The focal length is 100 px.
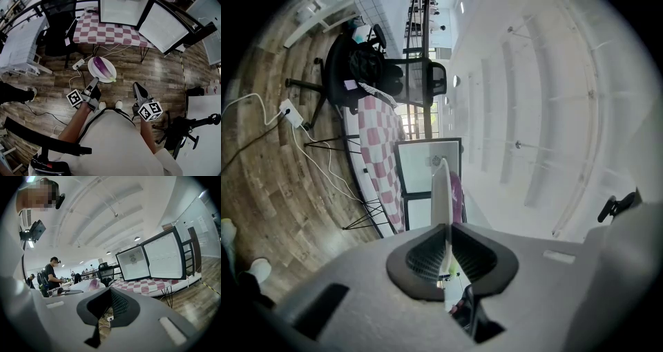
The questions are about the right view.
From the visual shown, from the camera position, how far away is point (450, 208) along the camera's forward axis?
0.107 metres

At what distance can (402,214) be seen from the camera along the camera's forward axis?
0.739m

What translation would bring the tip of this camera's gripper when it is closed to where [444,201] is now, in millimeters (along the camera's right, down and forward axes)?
(-7, -24, 4)

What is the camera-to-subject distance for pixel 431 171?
3.345 ft

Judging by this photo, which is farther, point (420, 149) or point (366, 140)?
point (420, 149)

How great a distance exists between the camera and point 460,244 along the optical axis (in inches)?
3.41

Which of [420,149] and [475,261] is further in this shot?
[420,149]

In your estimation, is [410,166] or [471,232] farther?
[410,166]

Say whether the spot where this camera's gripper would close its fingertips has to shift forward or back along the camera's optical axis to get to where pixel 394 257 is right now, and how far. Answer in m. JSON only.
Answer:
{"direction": "back", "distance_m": 0.055}

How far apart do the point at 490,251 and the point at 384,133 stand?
702 mm

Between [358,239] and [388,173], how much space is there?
1148 mm

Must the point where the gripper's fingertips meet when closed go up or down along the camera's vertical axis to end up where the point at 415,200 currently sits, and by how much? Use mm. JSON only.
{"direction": "down", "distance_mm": 138}

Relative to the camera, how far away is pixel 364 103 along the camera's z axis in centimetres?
38.5

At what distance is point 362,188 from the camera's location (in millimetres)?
1142

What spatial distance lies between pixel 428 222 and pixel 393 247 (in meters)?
0.708

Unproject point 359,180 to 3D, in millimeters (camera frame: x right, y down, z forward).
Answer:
(-1058, 69, 1108)

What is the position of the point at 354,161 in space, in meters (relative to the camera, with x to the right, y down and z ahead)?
(-1.082, -0.161, 1.043)

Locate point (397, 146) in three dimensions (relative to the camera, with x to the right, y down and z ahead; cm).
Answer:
(-33.0, -20.9, 69.9)

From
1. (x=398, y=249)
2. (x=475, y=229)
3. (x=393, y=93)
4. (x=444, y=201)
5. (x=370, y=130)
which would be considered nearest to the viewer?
(x=398, y=249)

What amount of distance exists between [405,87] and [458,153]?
2.630 ft

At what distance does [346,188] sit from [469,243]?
1.474 metres

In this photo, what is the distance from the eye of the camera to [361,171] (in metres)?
1.157

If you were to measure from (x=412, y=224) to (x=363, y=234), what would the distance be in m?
1.036

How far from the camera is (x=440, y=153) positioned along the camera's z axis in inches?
38.01

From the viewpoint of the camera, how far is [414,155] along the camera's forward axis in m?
0.937

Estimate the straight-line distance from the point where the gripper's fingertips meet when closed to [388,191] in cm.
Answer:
58.3

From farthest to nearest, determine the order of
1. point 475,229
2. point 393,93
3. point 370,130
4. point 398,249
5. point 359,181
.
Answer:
point 359,181 > point 393,93 > point 370,130 > point 475,229 > point 398,249
